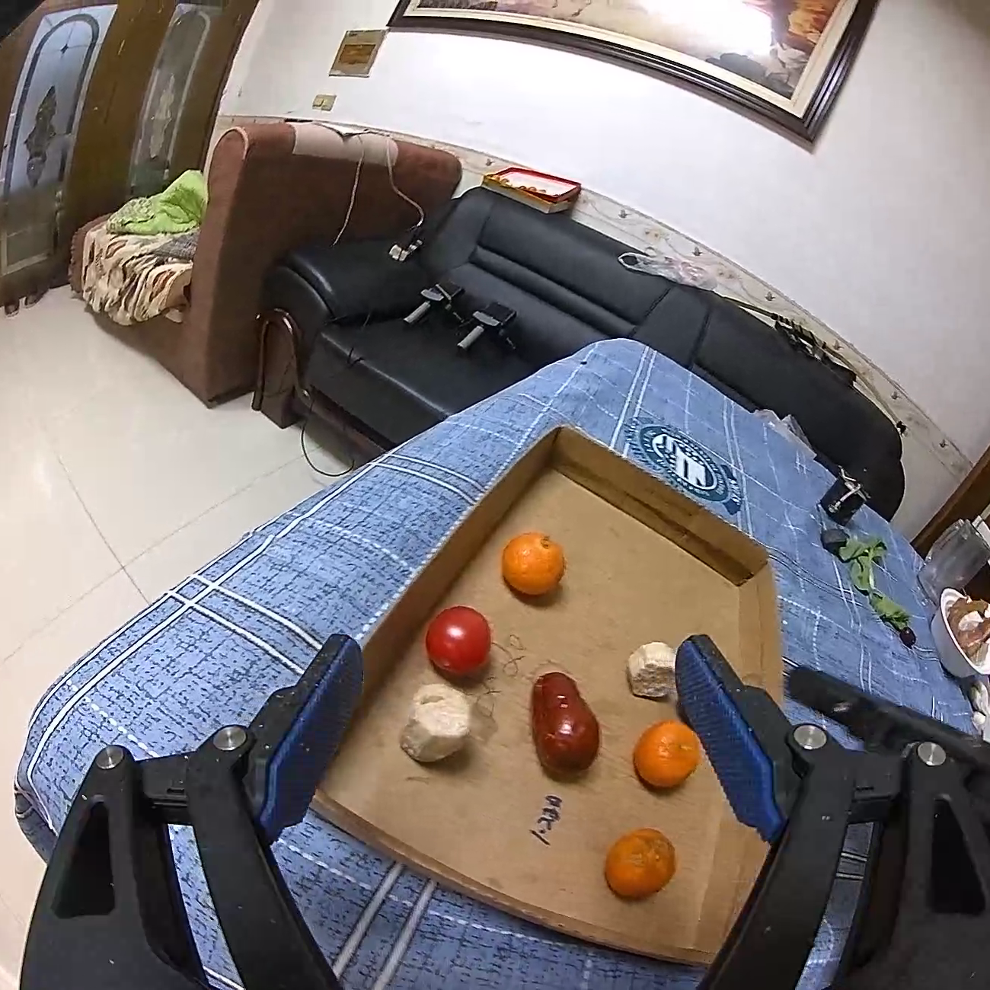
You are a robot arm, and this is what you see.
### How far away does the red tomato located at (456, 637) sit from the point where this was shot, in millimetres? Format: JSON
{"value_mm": 197}

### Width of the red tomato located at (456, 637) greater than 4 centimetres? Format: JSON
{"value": false}

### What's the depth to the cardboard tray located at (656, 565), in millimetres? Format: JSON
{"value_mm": 332}

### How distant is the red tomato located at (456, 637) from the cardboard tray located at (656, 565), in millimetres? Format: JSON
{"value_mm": 186}

